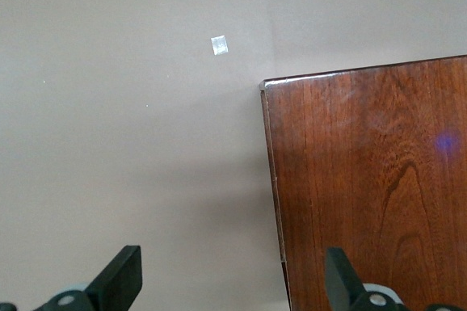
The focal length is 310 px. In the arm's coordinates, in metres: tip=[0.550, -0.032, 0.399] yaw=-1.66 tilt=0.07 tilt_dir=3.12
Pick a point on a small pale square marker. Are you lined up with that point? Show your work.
Small pale square marker: pixel (220, 45)
Going straight down, the gripper lands at: (247, 134)
Offset right in the picture ≈ -0.043 m
Offset up in the picture ≈ 0.157 m
Picture right, in the arm's axes = (cos(yaw), sin(yaw)) = (cos(-1.66), sin(-1.66)) = (-0.089, -0.996)
Picture up, in the arm's axes = (-sin(yaw), cos(yaw)) = (0.996, -0.089)
Move = offset right * picture right + offset up * picture up = -0.043 * (-0.089, -0.996) + 0.157 * (0.996, -0.089) = (0.160, 0.029) m
Goal = tip + move = (0.550, -0.032) + (0.160, 0.029) = (0.710, -0.003) m
Distance to move = sqrt(0.160^2 + 0.029^2) = 0.163 m
Lined up (within 0.02 m)? 0.163 >= 0.02, so no
